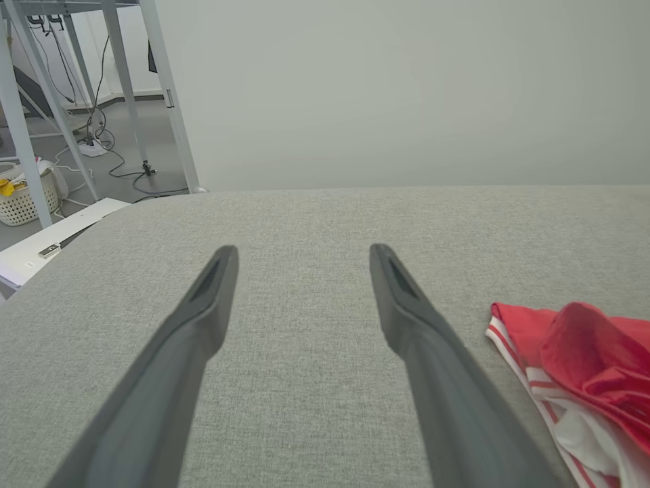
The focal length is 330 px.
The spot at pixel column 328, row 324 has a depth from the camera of 23.8 centimeters.
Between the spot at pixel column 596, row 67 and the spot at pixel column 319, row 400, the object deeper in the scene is the spot at pixel column 596, row 67.
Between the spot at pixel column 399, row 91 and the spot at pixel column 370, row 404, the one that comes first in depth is the spot at pixel column 370, row 404.
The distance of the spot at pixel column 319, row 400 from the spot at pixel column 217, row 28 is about 48.4 centimeters.
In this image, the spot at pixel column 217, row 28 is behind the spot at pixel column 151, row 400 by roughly 37.6 centimeters.
